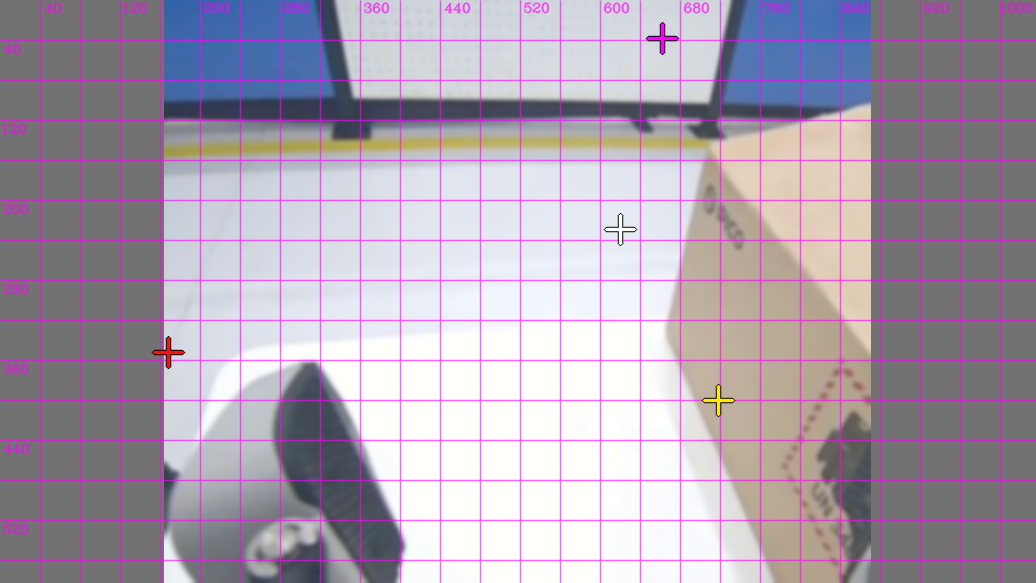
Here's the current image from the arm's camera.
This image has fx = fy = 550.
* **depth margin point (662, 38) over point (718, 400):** 6.4 ft.
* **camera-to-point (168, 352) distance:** 4.5 ft.
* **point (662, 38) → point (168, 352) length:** 6.7 ft.
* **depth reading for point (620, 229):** 6.1 ft.
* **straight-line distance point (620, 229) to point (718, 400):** 5.1 ft.
